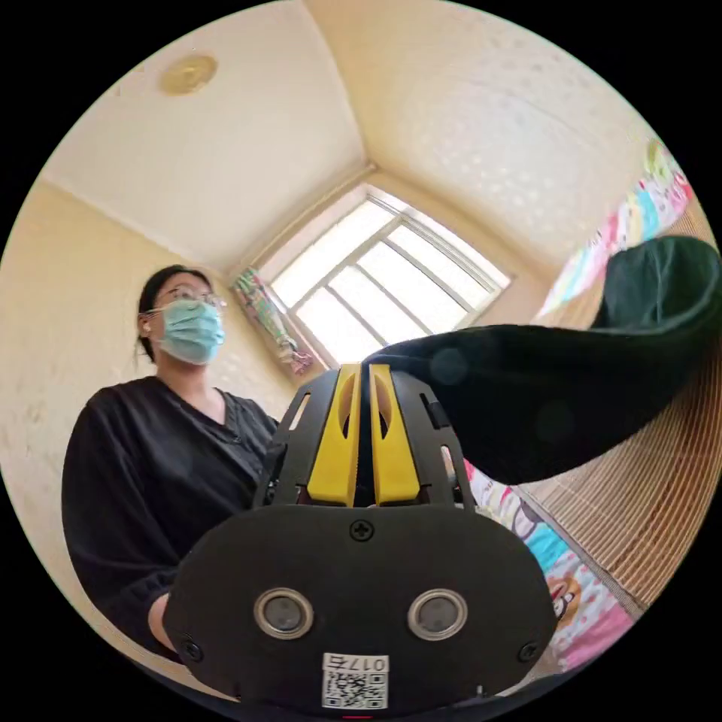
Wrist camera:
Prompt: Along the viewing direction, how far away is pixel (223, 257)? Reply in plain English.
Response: The camera sees pixel (223, 257) at a depth of 77.1 inches.

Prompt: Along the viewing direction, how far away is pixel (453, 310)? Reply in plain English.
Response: The camera sees pixel (453, 310) at a depth of 73.8 inches.

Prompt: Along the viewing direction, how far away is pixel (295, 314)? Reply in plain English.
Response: The camera sees pixel (295, 314) at a depth of 88.7 inches.

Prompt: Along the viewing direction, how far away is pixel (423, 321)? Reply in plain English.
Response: The camera sees pixel (423, 321) at a depth of 75.8 inches.

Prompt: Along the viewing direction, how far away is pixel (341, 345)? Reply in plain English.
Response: The camera sees pixel (341, 345) at a depth of 82.0 inches.

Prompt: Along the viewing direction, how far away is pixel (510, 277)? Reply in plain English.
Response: The camera sees pixel (510, 277) at a depth of 60.8 inches.

